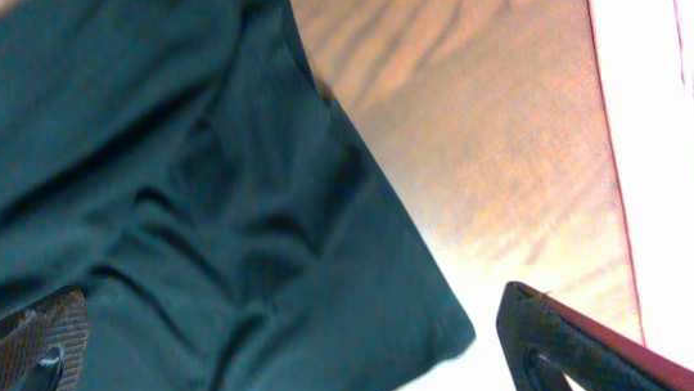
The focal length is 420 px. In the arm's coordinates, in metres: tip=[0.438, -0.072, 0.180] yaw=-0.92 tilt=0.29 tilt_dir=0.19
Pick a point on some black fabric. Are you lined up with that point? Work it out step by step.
Black fabric: pixel (122, 158)
Going straight down, the gripper lands at: (254, 170)
Error right in the picture ≈ -0.085 m
Error up in the picture ≈ 0.009 m
Picture right, in the arm's axes = (cos(yaw), sin(yaw)) = (cos(-0.92), sin(-0.92)) = (0.606, -0.796)
Picture up, in the arm's axes = (-sin(yaw), cos(yaw)) = (0.796, 0.606)
Move = error right × picture right + error up × picture up = -0.085 × (0.606, -0.796) + 0.009 × (0.796, 0.606) = (-0.044, 0.073) m
Target = tip + move = (0.438, -0.072) + (-0.044, 0.073) = (0.394, 0.001) m
Distance to move = √((-0.044)² + 0.073²) = 0.085 m
Lined up (within 0.02 m)? 0.085 ≥ 0.02, so no
